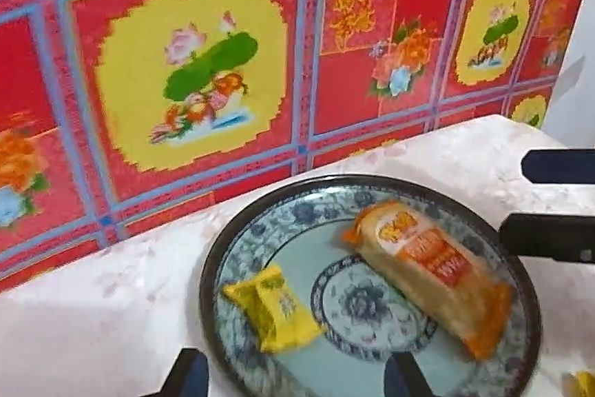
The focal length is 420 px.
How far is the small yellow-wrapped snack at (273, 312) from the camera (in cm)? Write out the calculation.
Actual size ≈ 4.1 cm
Opposite edges: (250, 277), (297, 349)
Apparent size = √((297 − 250)² + (349 − 277)²) = 86 px
Distance from the camera = focal length × actual size / apparent size = 420 × 4.1 / 86 = 20.0 cm
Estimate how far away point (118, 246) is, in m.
0.238
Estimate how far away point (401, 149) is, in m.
0.317
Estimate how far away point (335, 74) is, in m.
0.271
